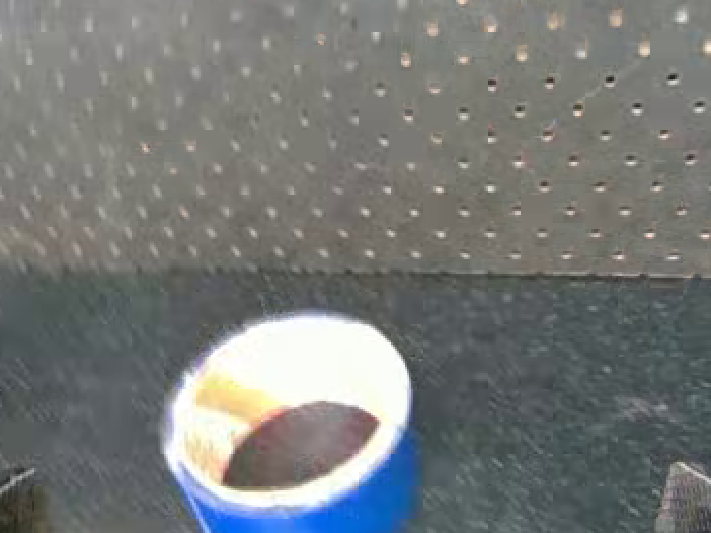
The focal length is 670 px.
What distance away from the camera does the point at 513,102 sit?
11.83 inches

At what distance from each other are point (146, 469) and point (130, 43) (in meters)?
0.200

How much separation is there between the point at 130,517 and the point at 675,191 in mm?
277

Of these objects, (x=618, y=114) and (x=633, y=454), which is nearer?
(x=633, y=454)

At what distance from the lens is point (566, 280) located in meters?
0.341

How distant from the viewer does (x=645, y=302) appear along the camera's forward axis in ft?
1.050

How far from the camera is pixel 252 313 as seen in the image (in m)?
0.352

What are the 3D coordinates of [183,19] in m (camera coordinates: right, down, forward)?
(-0.081, -0.116, 0.311)

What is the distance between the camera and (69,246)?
0.401 meters

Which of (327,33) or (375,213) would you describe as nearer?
(327,33)

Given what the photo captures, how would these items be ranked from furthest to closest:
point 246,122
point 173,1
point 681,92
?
1. point 246,122
2. point 173,1
3. point 681,92

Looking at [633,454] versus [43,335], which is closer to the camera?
[633,454]

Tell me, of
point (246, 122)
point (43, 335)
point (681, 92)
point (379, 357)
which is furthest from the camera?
point (43, 335)

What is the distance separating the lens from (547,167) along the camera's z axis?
31.4 centimetres

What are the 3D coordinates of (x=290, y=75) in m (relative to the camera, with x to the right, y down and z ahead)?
(-0.031, -0.090, 0.316)

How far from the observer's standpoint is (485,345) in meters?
0.312

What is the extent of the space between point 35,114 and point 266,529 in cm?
26.3

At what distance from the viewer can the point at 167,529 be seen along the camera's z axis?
0.842ft

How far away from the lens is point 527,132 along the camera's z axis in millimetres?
307

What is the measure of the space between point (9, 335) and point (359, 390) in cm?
21.0

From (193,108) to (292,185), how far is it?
0.063m

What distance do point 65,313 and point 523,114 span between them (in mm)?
268

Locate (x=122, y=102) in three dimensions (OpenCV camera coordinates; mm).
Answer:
(-120, -84, 341)
